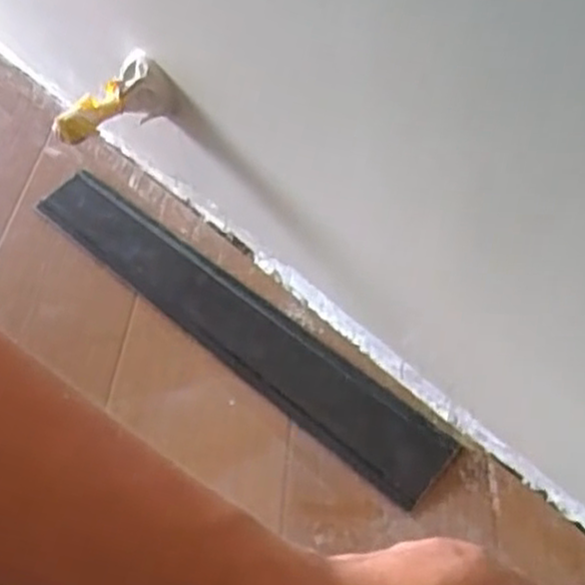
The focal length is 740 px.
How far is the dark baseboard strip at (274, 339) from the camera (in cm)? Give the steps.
Endpoints: (64, 182), (435, 481)
True size ≈ 35.4 cm
Size in the image = √((435 - 64)² + (481 - 182)²) = 476 px
Depth = focal length × true size / size in the image = 740 × 35.4 / 476 = 55.0 cm
